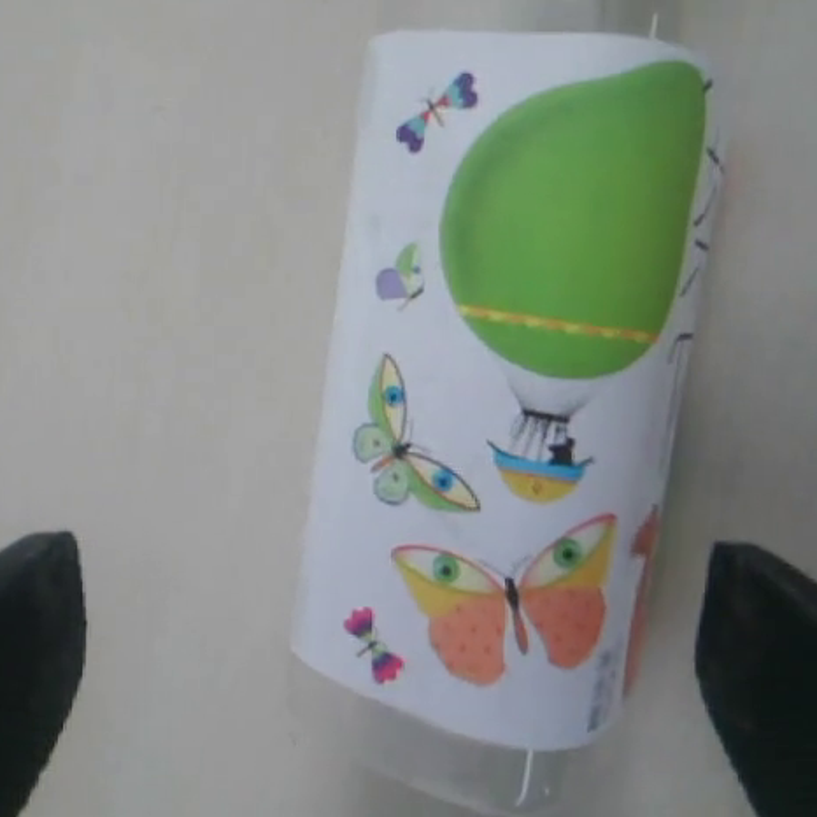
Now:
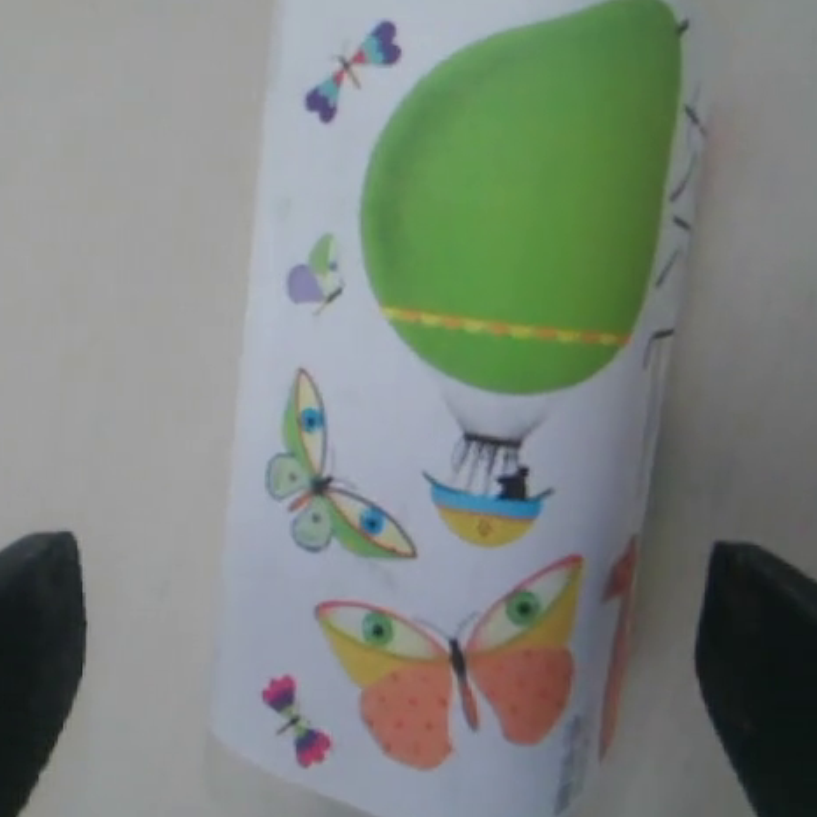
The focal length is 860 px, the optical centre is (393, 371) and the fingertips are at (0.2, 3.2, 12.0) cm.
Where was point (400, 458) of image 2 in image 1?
[469, 428]
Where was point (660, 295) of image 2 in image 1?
[683, 303]
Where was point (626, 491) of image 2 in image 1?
[652, 465]
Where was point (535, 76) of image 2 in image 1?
[589, 121]
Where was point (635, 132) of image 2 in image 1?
[667, 169]
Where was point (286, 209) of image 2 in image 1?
[376, 223]
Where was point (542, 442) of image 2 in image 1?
[586, 419]
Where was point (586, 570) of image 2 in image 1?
[618, 527]
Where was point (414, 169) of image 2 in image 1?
[487, 193]
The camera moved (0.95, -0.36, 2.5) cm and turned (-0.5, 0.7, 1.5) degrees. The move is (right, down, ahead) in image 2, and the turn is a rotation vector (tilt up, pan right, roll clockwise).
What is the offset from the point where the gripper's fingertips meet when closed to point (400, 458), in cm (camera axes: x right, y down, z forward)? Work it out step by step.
Match in image 1: (469, 428)
Lens distortion: small
Corrected for the turn = (469, 428) rotated by (0.5, -0.7, -1.5) degrees = (460, 419)
Disparity in x = 460 - 400 = 60 px
Pixels from centre = 460 - 393 = 67 px
Depth = (focal length * move right - pixels from centre * move ahead) / disparity = (860 * 0.95 - 67 * 2.5) / 60 = (817 - 167.5) / 60 = 649.5 / 60 = 10.8 cm
Right of the camera = (x - centre x) * depth / focal length = (400 - 393) * 10.8 / 860 = 0.1 cm
Down from the camera = (y - centre y) * depth / focal length = (458 - 371) * 10.8 / 860 = 1.1 cm
From the fingertips = (right, down, depth) - fingertips = (0.1, 1.1, 10.8) - (0.2, 3.2, 12.0) = (-0.1, -2.1, -1.2) cm
Is that point where the fingertips would close? no
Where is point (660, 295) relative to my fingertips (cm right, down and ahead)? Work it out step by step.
Match in image 1: (683, 303)
Lens distortion: small, but the shift is too small to rely on once the turn is undone
Depth by eye ≈ 11.4 cm
Right of the camera = (x - centre x) * depth / focal length = (660 - 393) * 11.4 / 860 = 3.5 cm
Down from the camera = (y - centre y) * depth / focal length = (295 - 371) * 11.4 / 860 = -1.0 cm
From the fingertips = (right, down, depth) - fingertips = (3.5, -1.0, 11.4) - (0.2, 3.2, 12.0) = (3.3, -4.2, -0.6) cm
Is that point where the fingertips would close? no
